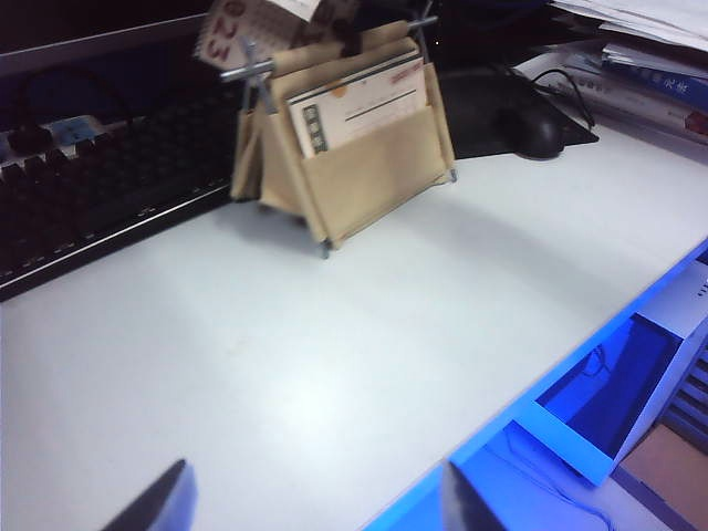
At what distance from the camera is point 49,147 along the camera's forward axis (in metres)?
0.512

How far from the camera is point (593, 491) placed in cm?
101.9

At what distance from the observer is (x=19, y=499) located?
26.5 centimetres

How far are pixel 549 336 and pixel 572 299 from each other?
0.162 feet

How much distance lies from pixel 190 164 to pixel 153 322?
0.585 feet

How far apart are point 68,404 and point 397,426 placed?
0.204 meters

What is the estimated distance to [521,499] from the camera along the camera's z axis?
100.9 cm

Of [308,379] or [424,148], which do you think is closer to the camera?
[308,379]

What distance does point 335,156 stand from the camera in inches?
15.96

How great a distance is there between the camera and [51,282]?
1.312 feet

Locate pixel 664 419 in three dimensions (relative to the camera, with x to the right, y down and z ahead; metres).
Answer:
(0.663, 0.337, 1.111)

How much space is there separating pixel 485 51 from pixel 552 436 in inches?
29.78

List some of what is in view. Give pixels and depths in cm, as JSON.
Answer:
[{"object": "calendar", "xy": [350, 122], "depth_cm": 40.6}]

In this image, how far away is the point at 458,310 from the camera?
37.9 cm

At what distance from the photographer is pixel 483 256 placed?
0.432 meters

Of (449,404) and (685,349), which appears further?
(685,349)

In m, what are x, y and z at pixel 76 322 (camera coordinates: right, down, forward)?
(-0.208, 0.040, 0.367)

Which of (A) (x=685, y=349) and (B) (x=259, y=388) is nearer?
(B) (x=259, y=388)
